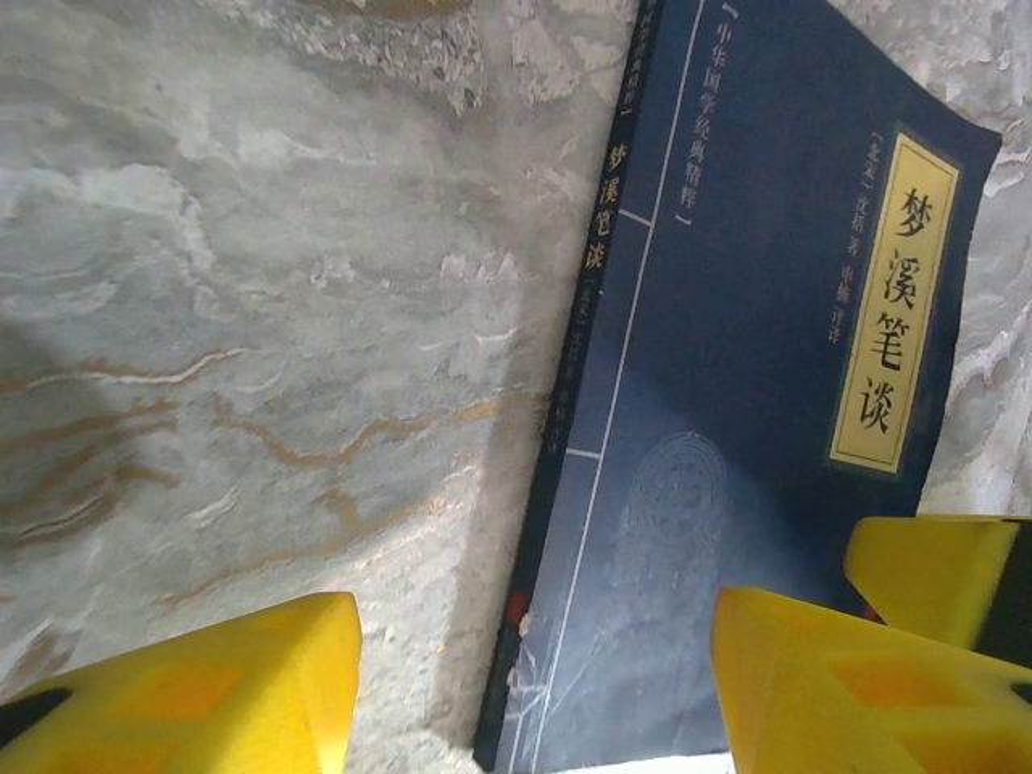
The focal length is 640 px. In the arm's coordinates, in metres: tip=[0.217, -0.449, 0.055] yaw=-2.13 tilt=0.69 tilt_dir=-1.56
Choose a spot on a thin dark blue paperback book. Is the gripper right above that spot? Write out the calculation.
Thin dark blue paperback book: pixel (758, 403)
Where the gripper would land: (429, 557)
Offset right in the picture ≈ 0.083 m
Offset up in the picture ≈ 0.025 m
Picture right, in the arm's axes = (cos(yaw), sin(yaw)) = (cos(-2.13), sin(-2.13)) = (-0.531, -0.848)
Picture up, in the arm's axes = (-sin(yaw), cos(yaw)) = (0.848, -0.531)
Move = offset right × picture right + offset up × picture up = 0.083 × (-0.531, -0.848) + 0.025 × (0.848, -0.531) = (-0.023, -0.084) m
New position = tip + move = (0.217, -0.449) + (-0.023, -0.084) = (0.194, -0.533) m
Distance to move = √((-0.023)² + (-0.084)²) = 0.087 m
Lined up (within 0.02 m)? 0.087 ≥ 0.02, so no
